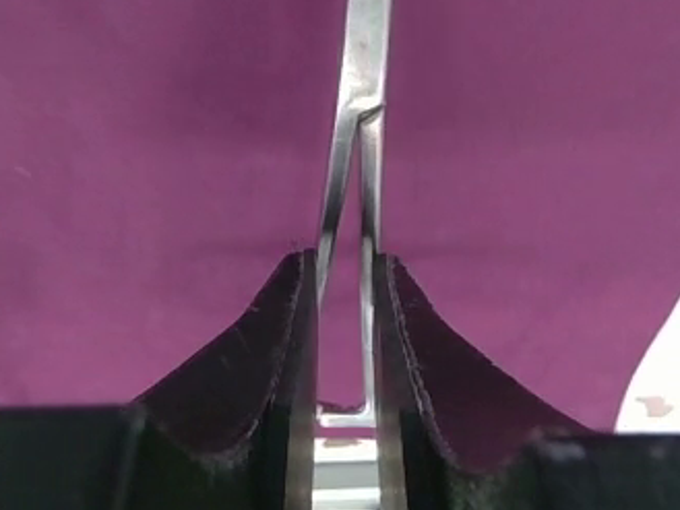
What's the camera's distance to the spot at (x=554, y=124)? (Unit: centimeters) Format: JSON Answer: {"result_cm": 16.3}
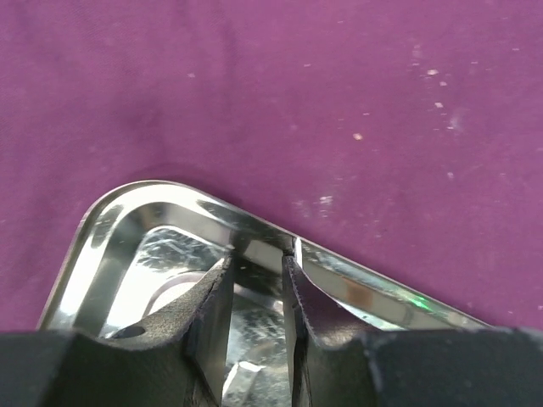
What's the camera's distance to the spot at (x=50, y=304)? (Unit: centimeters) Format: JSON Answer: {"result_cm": 14.2}
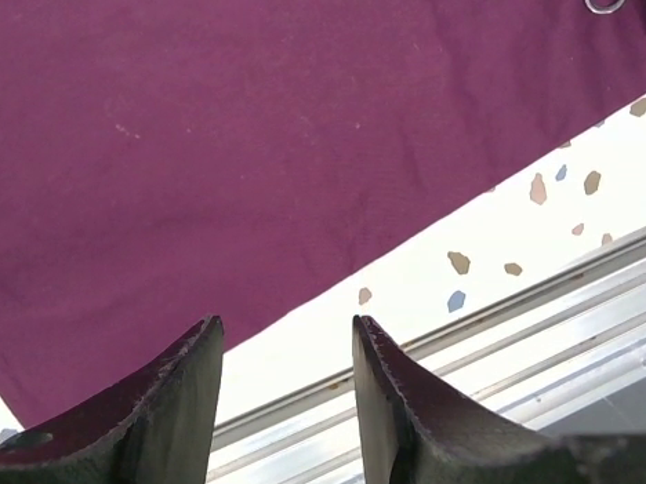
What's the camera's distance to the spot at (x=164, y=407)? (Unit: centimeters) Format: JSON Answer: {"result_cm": 8.6}
